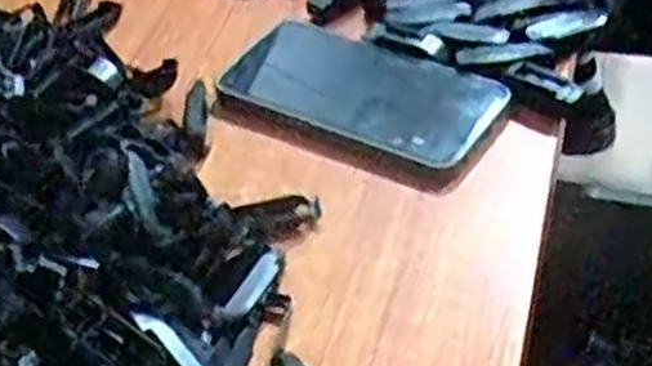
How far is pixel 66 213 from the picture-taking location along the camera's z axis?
442mm

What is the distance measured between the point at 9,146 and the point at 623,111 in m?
1.003

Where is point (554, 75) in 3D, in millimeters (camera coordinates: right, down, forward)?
(127, -60, 532)

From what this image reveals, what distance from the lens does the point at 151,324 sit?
0.381m

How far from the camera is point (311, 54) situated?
58.0 cm

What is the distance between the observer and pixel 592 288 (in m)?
0.894

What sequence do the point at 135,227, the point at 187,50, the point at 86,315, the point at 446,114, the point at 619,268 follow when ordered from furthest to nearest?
the point at 619,268
the point at 187,50
the point at 446,114
the point at 135,227
the point at 86,315

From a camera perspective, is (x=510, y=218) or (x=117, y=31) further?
(x=117, y=31)

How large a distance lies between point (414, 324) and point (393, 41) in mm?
204

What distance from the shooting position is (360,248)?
47.9cm

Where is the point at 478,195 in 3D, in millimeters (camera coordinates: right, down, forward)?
(78, 6, 488)

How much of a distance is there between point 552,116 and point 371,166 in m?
0.103

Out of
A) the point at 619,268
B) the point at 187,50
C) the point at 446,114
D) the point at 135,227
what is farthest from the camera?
the point at 619,268

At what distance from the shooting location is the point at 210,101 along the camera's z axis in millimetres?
576

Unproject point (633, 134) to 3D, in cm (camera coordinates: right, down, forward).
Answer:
(43.0, -6.8, 133.2)

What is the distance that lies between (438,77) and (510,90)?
0.045 m

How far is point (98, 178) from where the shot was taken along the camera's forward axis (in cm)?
46.3

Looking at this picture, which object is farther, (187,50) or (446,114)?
(187,50)

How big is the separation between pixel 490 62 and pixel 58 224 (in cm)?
25.5

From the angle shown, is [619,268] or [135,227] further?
[619,268]

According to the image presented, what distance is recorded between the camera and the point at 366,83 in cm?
56.3

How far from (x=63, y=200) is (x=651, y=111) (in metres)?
1.046

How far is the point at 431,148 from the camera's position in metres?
0.511
